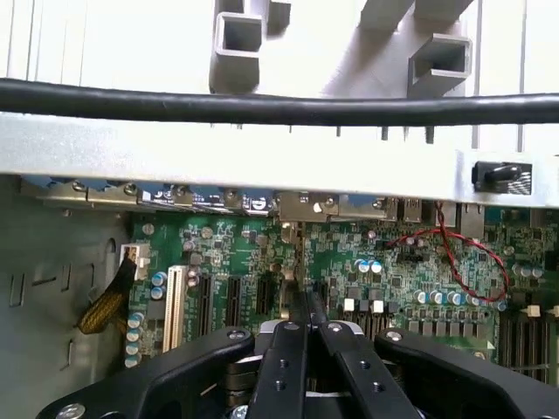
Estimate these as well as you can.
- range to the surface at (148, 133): 9.6 cm
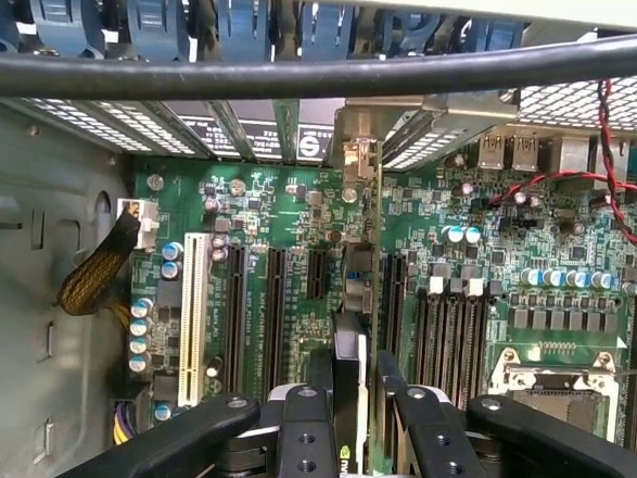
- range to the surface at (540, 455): 8.9 cm
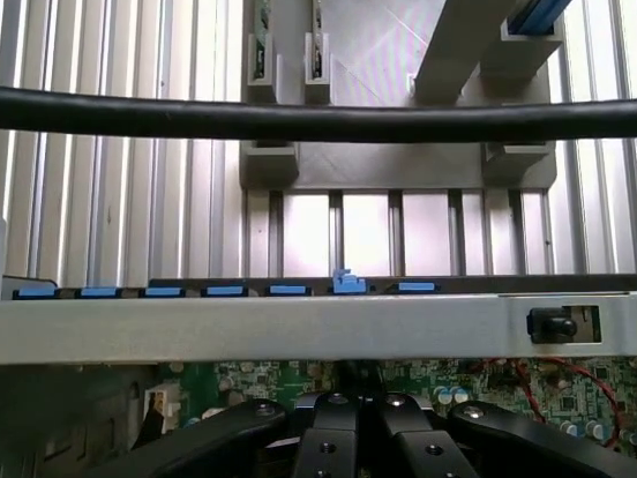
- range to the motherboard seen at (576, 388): 26.0 cm
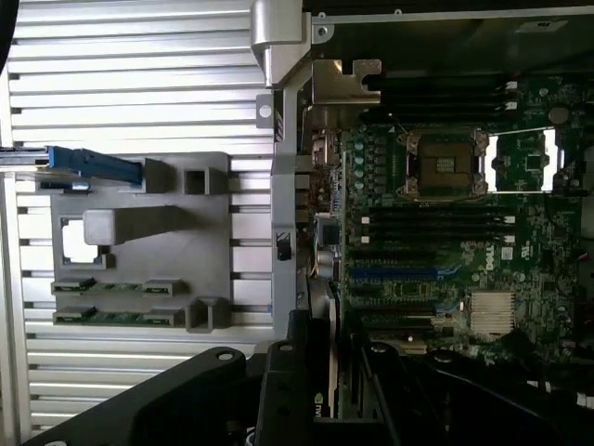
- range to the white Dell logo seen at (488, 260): 39.1 cm
